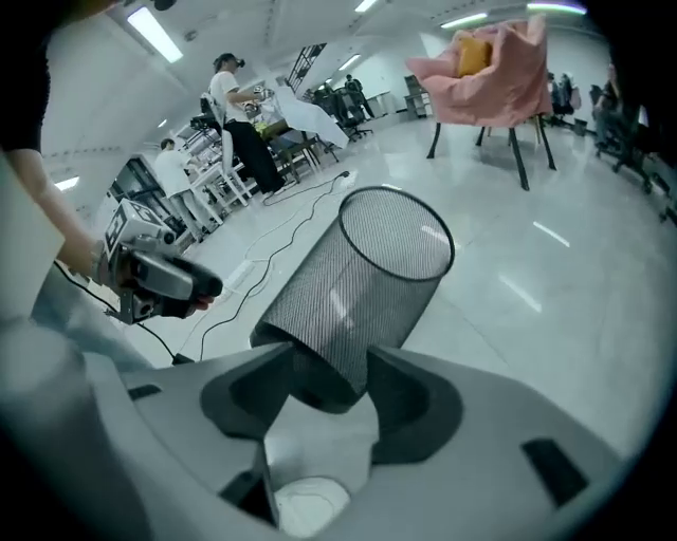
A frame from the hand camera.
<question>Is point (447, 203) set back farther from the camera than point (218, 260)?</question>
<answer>Nope</answer>
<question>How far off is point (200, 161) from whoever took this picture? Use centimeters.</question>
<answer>228.3</answer>
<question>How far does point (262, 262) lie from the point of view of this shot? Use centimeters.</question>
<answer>71.4</answer>
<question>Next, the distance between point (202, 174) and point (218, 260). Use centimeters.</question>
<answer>174.4</answer>
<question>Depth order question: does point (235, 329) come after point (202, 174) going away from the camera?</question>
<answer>Nope</answer>
